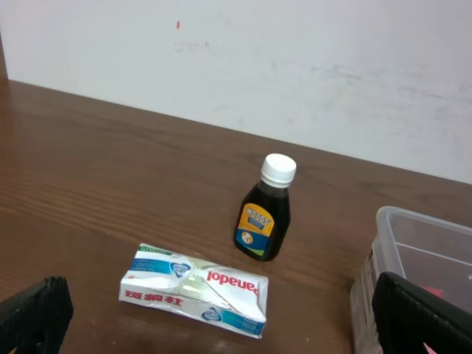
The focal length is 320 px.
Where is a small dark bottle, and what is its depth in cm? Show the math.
Location: (264, 221)
Edges: (244, 200), (289, 212)
Apparent size = sqrt((289 - 244)^2 + (212 - 200)^2) = 47 px
Real size ≈ 4.5 cm
Depth = focal length * real size / apparent size = 320 * 4.5 / 47 = 30.6 cm
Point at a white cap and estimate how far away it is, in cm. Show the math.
Location: (276, 172)
Edges: (262, 165), (293, 176)
Apparent size = sqrt((293 - 262)^2 + (176 - 165)^2) = 33 px
Real size ≈ 3.0 cm
Depth = focal length * real size / apparent size = 320 * 3.0 / 33 = 29.1 cm
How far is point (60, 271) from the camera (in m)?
0.291
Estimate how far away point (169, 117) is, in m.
0.630
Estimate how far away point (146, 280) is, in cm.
26.0
